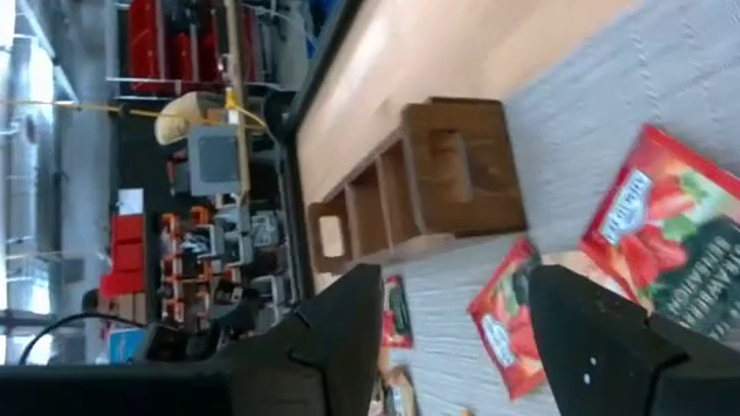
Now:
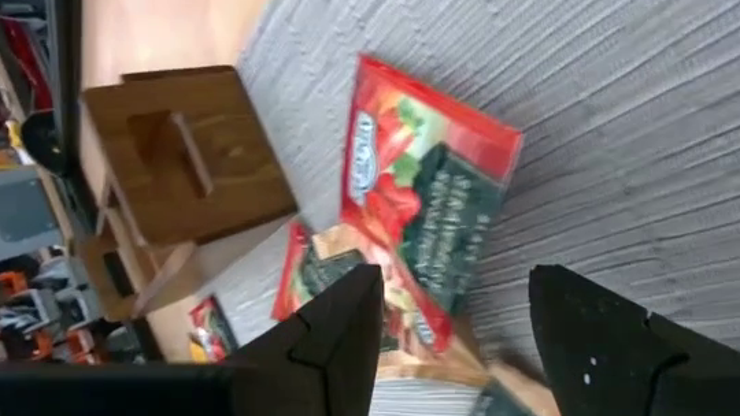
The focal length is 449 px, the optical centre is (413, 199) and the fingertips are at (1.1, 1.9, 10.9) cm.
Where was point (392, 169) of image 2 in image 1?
[662, 223]
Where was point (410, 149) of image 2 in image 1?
[688, 213]
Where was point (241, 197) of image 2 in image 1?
[489, 208]
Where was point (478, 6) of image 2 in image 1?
out of view
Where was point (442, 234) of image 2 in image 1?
[707, 287]
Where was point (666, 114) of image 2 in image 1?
out of view
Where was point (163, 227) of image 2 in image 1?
[436, 217]
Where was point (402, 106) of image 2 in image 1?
[686, 176]
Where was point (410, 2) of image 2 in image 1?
[713, 95]
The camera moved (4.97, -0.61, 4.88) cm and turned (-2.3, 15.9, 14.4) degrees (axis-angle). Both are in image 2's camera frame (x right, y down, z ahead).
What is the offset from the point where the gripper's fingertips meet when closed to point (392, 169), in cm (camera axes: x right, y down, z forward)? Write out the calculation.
Same point in image 1: (662, 223)
Lens distortion: small
Without the rotation = (662, 223) rotated by (2.3, -15.9, -14.4) degrees = (515, 162)
Shift in x = 515 - 392 = 123 px
Pixels from centre = 515 - 413 = 102 px
Depth = (focal length * move right - pixels from centre * move ahead) / shift = (449 * 4.97 - 102 * 4.88) / 123 = (2231.53 - 497.76) / 123 = 1733.77 / 123 = 14.1 cm
Right of the camera = (x - centre x) * depth / focal length = (392 - 413) * 14.1 / 449 = -0.7 cm
Down from the camera = (y - centre y) * depth / focal length = (169 - 199) * 14.1 / 449 = -0.9 cm
Offset = (right, down, depth) - fingertips = (-0.7, -0.9, 14.1) - (1.1, 1.9, 10.9) = (-1.8, -2.8, 3.2) cm
If I closed now, would that point be between the fingertips? no
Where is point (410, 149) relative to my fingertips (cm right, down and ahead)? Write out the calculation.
Same point in image 1: (688, 213)
Lens distortion: small
Without the rotation = (688, 213) rotated by (2.3, -15.9, -14.4) degrees = (533, 148)
Shift in x = 533 - 410 = 123 px
Pixels from centre = 533 - 413 = 120 px
Depth = (focal length * move right - pixels from centre * move ahead) / shift = (449 * 4.97 - 120 * 4.88) / 123 = (2231.53 - 585.6) / 123 = 1645.93 / 123 = 13.4 cm
Right of the camera = (x - centre x) * depth / focal length = (410 - 413) * 13.4 / 449 = -0.1 cm
Down from the camera = (y - centre y) * depth / focal length = (149 - 199) * 13.4 / 449 = -1.5 cm
Offset = (right, down, depth) - fingertips = (-0.1, -1.5, 13.4) - (1.1, 1.9, 10.9) = (-1.2, -3.4, 2.5) cm
If I closed now, would that point be between the fingertips? no
